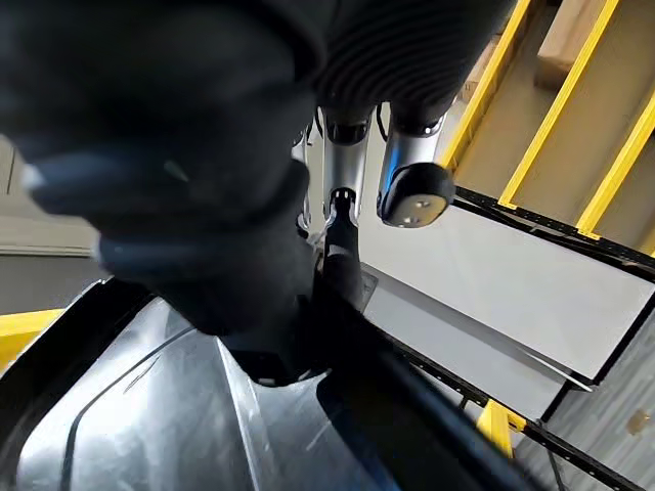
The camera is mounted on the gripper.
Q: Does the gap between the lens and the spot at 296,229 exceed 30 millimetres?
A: Yes.
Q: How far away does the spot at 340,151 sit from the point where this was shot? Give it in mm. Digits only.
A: 130
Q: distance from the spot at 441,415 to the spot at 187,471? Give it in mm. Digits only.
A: 122
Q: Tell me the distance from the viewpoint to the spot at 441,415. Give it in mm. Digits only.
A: 70
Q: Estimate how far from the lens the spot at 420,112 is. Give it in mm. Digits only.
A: 89
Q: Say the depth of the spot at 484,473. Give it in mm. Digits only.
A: 63
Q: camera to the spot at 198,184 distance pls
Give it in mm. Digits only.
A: 56
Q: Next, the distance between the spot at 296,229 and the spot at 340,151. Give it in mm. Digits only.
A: 67
